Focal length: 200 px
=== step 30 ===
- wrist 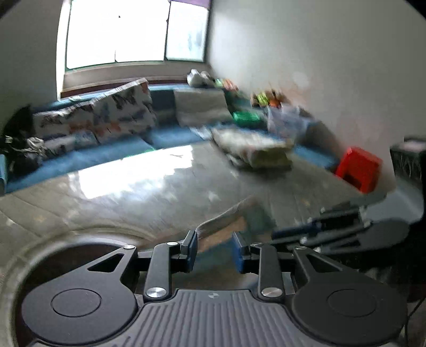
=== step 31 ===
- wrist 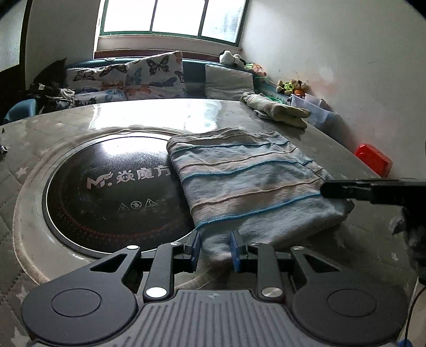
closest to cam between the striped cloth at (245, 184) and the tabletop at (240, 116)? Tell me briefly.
Looks like the striped cloth.
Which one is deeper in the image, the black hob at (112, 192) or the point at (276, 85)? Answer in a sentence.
I'd go with the point at (276, 85).
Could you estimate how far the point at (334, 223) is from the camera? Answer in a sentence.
It's roughly 0.20 metres from the lens.
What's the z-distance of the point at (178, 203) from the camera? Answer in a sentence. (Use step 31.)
Its depth is about 0.22 metres.
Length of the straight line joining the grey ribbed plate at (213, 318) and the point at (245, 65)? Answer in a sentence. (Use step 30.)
That's roughly 2.61 metres.
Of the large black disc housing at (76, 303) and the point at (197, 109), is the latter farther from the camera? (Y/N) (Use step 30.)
Y
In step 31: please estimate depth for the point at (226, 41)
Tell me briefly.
Roughly 2.46 metres from the viewpoint.
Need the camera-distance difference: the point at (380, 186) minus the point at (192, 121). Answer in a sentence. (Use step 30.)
My estimate is -0.63 metres.
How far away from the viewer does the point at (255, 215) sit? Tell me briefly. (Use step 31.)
Estimated at 0.19 metres.
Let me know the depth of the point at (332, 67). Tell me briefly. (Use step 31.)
Maybe 1.46 metres.
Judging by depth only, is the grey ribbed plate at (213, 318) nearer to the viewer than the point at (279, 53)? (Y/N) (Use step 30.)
Y
